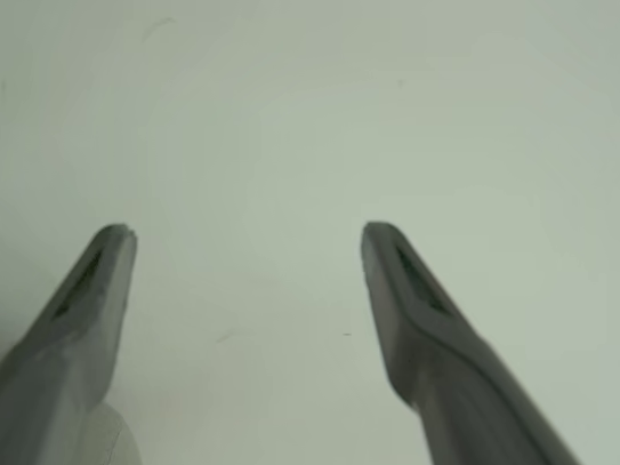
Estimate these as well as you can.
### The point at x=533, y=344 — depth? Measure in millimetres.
797 millimetres

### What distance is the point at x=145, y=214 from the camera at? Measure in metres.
0.654 metres

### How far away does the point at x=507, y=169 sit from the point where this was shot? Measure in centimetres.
63.7 centimetres

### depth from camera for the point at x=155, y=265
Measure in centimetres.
70.2 centimetres

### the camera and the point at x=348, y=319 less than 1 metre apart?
yep

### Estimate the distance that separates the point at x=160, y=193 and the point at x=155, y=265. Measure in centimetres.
11.0 centimetres

